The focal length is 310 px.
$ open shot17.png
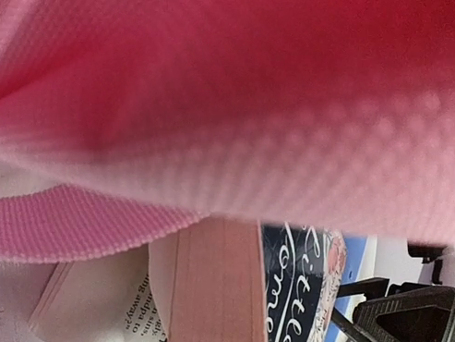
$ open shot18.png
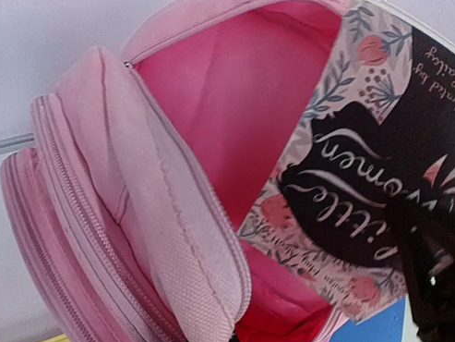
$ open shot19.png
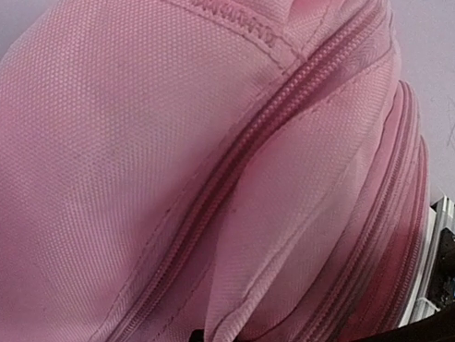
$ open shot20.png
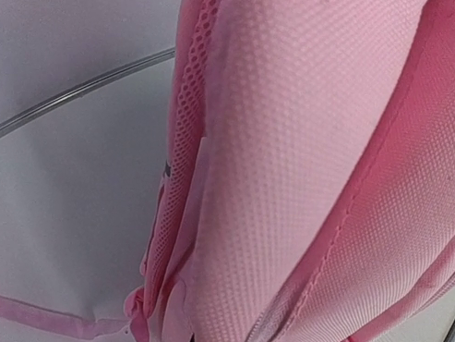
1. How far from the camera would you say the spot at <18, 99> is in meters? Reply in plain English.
I'd say 0.451 m.
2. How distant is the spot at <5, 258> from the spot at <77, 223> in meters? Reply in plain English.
0.114 m
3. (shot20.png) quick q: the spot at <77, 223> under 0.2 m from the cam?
no
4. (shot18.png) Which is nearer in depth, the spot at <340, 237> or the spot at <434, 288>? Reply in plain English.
Closer: the spot at <434, 288>
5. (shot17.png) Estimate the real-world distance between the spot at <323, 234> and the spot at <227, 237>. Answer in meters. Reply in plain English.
It comes to 0.136 m.
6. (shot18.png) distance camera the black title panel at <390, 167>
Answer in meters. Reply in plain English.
Depth: 0.162 m.
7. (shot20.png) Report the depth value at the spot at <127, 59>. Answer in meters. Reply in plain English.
That's 0.572 m.
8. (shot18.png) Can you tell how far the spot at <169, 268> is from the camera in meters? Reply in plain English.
0.085 m.
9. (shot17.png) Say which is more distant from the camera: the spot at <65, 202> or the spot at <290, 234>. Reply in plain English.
The spot at <290, 234> lies farther out.
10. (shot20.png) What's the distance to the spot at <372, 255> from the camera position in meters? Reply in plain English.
It's roughly 0.103 m from the lens.
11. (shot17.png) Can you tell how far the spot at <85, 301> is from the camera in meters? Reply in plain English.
Roughly 0.085 m.
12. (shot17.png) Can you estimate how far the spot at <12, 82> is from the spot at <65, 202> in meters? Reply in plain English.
Just about 0.030 m.
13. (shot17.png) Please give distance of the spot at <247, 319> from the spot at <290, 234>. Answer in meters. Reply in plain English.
They're about 0.088 m apart.
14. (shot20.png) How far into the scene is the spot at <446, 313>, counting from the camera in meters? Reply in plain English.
Close to 0.388 m.
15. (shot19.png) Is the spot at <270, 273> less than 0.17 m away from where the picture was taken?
yes
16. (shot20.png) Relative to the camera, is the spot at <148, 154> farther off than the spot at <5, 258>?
yes
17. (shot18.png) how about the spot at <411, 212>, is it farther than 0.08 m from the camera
yes
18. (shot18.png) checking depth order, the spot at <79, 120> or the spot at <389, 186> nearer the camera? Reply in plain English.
The closer one is the spot at <79, 120>.
